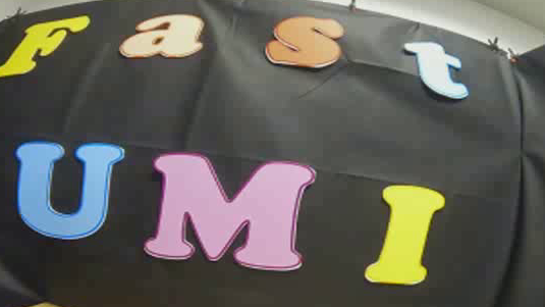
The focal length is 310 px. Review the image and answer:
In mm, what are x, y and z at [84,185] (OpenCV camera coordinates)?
(-502, 60, 706)

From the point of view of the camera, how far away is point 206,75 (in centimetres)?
76.5

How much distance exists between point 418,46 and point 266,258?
2.722ft

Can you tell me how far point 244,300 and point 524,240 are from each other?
0.851 m

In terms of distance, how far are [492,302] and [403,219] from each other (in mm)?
463

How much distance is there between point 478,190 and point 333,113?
471 mm

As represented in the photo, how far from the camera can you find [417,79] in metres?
0.783

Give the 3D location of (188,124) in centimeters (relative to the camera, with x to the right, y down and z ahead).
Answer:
(-20.2, -8.7, 73.9)

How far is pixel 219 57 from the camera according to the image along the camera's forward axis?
2.543 feet

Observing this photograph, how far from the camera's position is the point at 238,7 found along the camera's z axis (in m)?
0.833

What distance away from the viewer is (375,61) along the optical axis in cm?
79.4

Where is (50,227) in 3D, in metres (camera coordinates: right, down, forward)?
(-0.634, 0.182, 0.673)

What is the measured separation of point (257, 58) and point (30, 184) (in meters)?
0.747

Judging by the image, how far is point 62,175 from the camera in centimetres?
71.6

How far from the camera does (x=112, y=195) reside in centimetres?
70.9

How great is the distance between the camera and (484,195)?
0.717 meters

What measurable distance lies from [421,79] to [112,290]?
1080 mm

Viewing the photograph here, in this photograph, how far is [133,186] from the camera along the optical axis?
2.340ft
